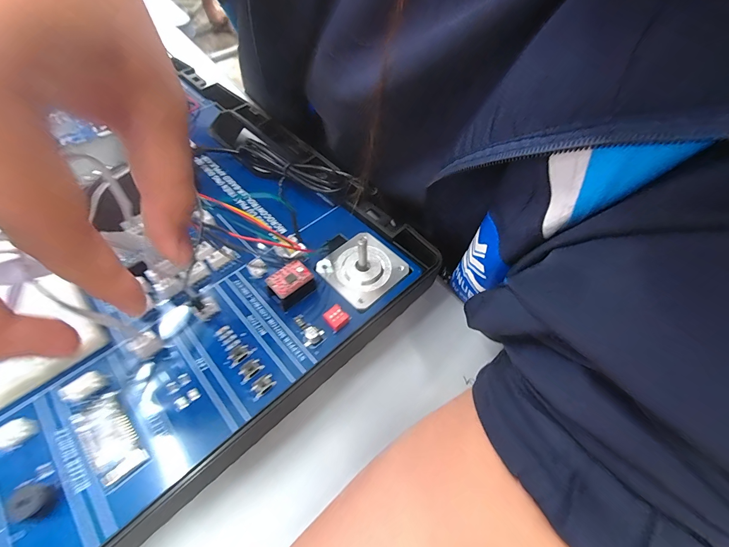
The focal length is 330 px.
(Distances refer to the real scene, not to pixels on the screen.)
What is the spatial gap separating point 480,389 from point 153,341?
155 millimetres

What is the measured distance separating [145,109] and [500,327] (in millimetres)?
150

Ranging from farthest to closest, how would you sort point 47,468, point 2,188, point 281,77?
point 281,77
point 47,468
point 2,188

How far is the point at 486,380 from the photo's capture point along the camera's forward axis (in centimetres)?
15.0

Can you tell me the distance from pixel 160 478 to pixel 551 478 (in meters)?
0.14

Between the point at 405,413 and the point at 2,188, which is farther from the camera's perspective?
the point at 405,413

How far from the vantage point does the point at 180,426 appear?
0.14 meters

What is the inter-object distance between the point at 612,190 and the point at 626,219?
0.62 inches

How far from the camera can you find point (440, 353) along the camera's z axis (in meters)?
0.20

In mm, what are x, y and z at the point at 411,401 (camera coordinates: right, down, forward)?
(26, 71, 183)

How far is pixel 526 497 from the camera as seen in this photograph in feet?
0.33

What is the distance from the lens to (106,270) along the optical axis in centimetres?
10.9

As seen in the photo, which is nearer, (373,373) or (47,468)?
(47,468)

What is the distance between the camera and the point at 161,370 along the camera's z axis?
6.25 inches

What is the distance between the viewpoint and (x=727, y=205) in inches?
3.30

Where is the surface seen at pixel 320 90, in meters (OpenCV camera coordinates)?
(-0.030, -0.122, 0.221)

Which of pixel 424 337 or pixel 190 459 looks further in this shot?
pixel 424 337

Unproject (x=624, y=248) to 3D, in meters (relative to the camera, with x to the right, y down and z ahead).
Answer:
(0.078, -0.007, 0.099)

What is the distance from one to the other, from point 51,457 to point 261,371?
0.09 meters

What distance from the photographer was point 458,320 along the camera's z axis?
21.4 centimetres

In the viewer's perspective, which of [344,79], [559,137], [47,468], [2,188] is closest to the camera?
[2,188]

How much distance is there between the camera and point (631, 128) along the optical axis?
9.9 centimetres
